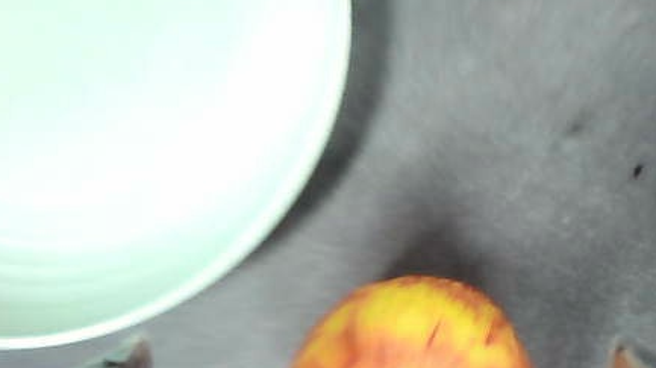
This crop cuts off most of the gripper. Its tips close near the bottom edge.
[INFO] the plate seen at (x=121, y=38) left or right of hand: left
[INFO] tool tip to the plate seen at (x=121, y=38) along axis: 12 cm
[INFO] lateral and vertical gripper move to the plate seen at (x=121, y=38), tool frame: 9 cm left, 5 cm up
